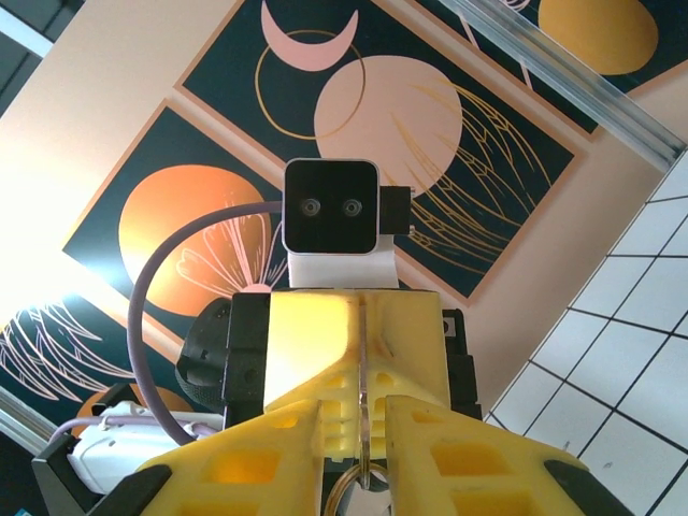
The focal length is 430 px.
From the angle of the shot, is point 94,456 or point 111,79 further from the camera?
point 111,79

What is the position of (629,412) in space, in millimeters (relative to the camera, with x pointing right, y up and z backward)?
(291, -152, -427)

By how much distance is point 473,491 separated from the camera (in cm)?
5.7

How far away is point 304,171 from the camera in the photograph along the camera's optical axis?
18.4cm

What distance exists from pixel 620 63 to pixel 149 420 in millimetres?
779

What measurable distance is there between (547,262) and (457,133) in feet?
0.88

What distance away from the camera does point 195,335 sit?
0.25m

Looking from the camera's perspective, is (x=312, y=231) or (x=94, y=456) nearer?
(x=312, y=231)

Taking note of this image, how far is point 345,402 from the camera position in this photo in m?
0.11

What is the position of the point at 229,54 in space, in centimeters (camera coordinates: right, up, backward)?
(-19.4, 35.4, -71.7)

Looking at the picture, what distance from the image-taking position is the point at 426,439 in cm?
7.0

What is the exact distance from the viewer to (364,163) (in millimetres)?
186

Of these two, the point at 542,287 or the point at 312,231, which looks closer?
the point at 312,231

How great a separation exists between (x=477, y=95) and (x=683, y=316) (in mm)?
457

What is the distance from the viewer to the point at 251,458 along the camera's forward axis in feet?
0.23

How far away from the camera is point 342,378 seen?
10.2 centimetres

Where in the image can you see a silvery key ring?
(346, 490)

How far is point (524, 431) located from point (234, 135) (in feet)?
2.06
